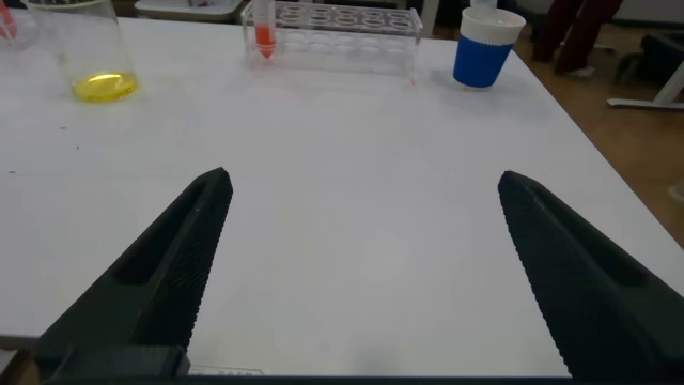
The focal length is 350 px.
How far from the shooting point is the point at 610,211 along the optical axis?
32.7 centimetres

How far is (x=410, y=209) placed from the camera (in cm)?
31.6

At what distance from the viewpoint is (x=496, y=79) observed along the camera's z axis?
0.517m

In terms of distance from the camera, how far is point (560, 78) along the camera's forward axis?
7.477 feet

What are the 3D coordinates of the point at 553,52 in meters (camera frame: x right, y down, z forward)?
(1.493, -0.999, 2.395)

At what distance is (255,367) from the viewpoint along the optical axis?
21.2cm

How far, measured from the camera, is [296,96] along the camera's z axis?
17.83 inches

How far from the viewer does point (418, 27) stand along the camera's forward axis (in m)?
0.465

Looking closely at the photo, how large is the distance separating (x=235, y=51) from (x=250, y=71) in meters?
0.071

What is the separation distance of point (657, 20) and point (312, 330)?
179.54 inches

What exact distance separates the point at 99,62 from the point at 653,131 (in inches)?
96.93

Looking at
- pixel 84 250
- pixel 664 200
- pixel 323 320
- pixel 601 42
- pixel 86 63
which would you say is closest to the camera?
pixel 323 320

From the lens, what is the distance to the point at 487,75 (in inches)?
18.28

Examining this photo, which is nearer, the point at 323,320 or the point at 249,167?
the point at 323,320

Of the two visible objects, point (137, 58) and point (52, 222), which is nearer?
point (52, 222)

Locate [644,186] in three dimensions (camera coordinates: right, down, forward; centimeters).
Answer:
(133.2, -4.2, 149.3)

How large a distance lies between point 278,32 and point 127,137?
25.0 centimetres

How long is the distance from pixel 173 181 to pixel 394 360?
0.249 metres

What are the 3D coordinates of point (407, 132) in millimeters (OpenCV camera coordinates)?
(80, -75, 406)

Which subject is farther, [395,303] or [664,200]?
[664,200]

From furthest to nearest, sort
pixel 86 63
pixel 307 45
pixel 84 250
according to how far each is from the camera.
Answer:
pixel 307 45 → pixel 86 63 → pixel 84 250

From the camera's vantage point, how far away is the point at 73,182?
1.040 ft

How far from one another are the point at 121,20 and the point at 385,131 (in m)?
0.535
